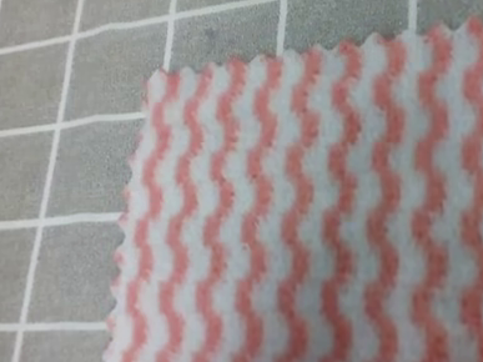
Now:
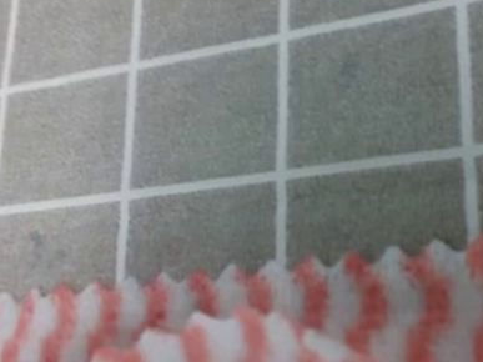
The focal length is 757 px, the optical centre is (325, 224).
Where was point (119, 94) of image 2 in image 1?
out of view
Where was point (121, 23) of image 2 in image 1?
out of view
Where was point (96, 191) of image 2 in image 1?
out of view
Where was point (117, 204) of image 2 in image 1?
[278, 2]
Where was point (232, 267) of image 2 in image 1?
[375, 34]
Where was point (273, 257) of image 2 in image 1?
[406, 27]
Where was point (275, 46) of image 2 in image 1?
out of view
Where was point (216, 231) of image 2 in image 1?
[360, 14]
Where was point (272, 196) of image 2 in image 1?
out of view
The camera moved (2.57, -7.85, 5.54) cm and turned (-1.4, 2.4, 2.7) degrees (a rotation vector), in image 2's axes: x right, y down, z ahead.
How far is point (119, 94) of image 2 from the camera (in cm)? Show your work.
Same point in image 1: out of view, so can't triangulate
Estimated depth ~ 22.1 cm
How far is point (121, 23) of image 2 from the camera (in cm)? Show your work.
Same point in image 1: out of view, so can't triangulate
Estimated depth ~ 22.7 cm
